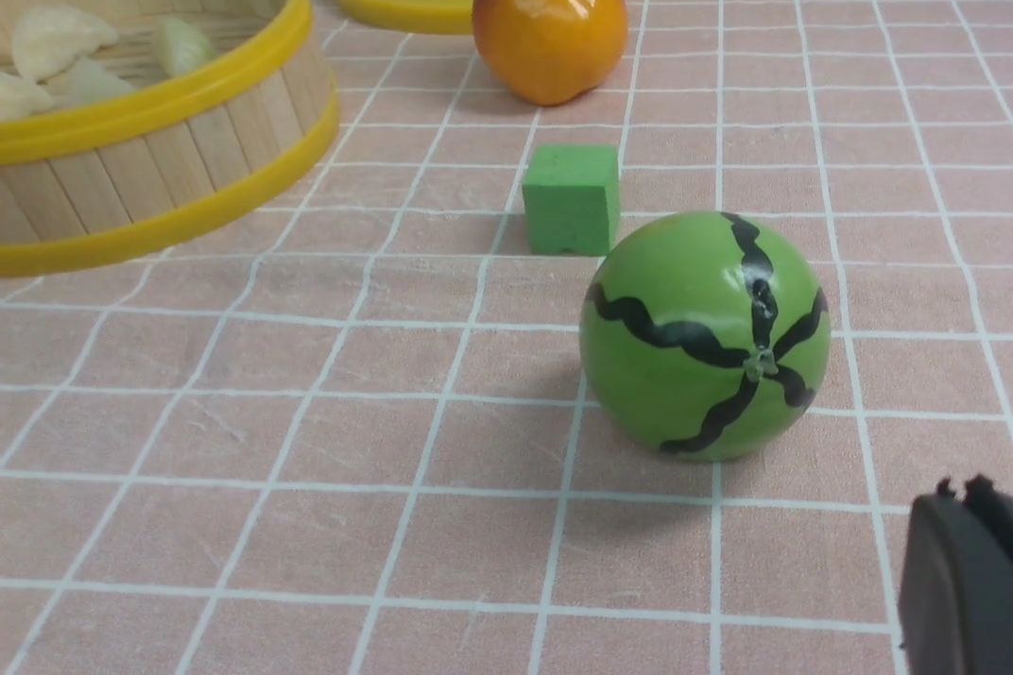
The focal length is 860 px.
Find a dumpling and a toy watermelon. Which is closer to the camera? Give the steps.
Dumpling: at (26, 100), depth: about 43.7 cm
Toy watermelon: at (703, 314), depth: about 23.1 cm
Depths: 23.1 < 43.7
Closer: toy watermelon
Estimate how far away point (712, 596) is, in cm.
24.8
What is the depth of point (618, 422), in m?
0.269
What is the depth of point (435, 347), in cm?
33.5
